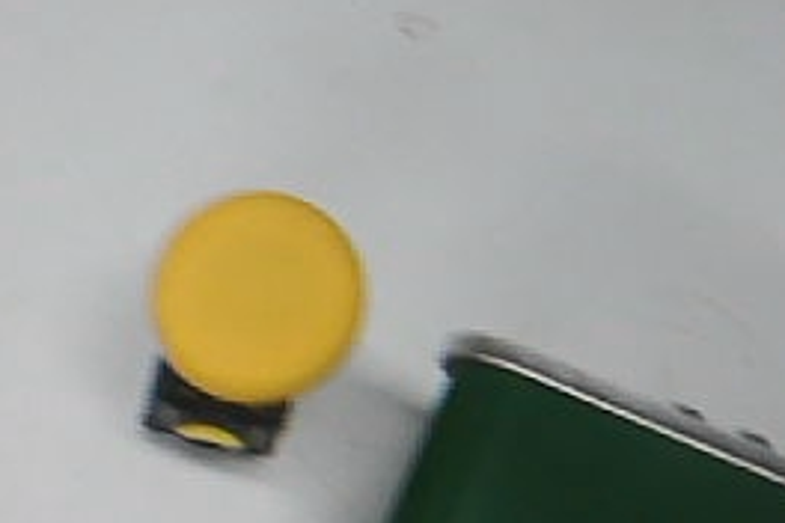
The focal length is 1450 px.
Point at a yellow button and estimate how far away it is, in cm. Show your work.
Pixel: (260, 277)
Edges: (156, 297), (364, 297)
Apparent size = 364 - 156 = 208 px
Physical size ≈ 3.6 cm
Distance from the camera = focal length × physical size / apparent size = 1450 × 3.6 / 208 = 25.1 cm
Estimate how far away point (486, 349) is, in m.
0.264
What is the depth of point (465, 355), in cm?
26.6
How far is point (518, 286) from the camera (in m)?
0.338
